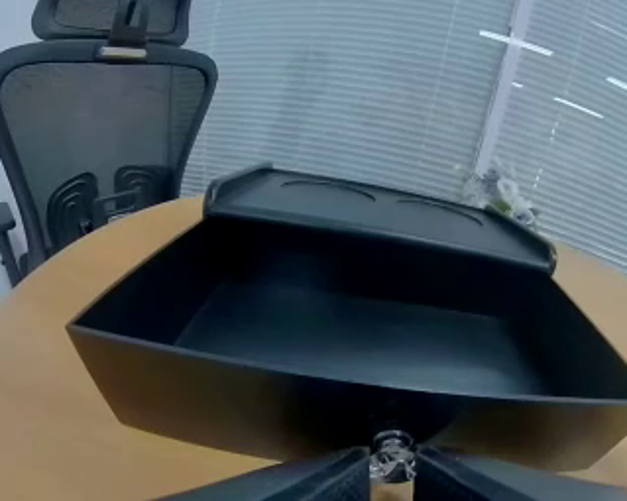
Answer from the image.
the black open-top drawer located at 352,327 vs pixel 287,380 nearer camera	Pixel 287,380
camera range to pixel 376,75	742 mm
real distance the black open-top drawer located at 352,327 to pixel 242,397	80 mm
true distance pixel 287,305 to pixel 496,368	131 mm
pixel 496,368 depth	138 mm
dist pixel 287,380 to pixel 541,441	110 mm
